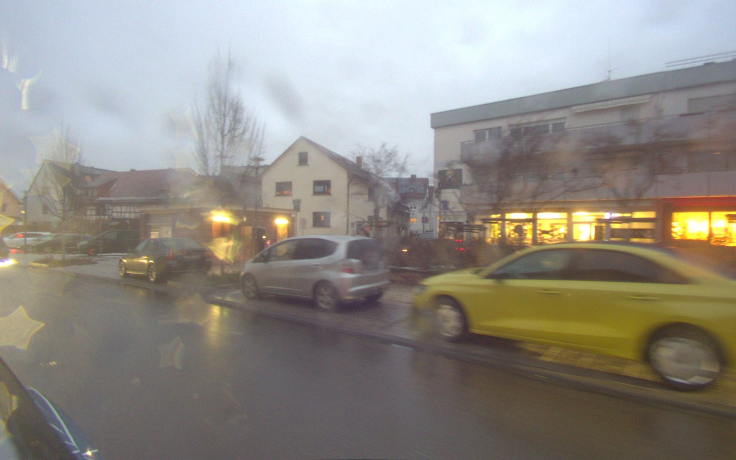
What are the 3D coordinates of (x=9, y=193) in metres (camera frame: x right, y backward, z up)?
(-54.67, -59.24, 5.29)

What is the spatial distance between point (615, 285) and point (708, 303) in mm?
743

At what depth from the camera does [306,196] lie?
33.3 metres

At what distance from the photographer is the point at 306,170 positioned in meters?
33.4

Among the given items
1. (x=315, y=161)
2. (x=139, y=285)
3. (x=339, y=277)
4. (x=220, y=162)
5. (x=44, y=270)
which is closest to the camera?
(x=339, y=277)

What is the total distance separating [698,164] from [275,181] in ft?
96.0

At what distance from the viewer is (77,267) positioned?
62.5 ft

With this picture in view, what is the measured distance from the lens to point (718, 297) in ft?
11.7

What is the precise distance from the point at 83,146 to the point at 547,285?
23.7 m

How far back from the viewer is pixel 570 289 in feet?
14.3

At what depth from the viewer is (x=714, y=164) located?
768 inches

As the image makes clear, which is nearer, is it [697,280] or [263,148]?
[697,280]

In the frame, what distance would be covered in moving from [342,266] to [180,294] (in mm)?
5653

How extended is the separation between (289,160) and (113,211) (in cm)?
3298

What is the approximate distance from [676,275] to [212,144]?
450 inches

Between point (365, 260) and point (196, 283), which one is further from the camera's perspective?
point (196, 283)

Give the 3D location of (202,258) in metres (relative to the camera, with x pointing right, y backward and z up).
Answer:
(-5.29, -12.68, -0.95)

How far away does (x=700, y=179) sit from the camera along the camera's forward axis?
61.3 feet

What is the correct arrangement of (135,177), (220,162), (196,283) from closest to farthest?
(196,283) → (220,162) → (135,177)

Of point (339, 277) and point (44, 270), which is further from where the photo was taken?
point (44, 270)

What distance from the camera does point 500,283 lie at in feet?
16.2

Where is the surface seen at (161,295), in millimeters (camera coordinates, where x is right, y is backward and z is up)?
(-5330, -10139, -1725)

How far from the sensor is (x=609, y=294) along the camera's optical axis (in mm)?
4112
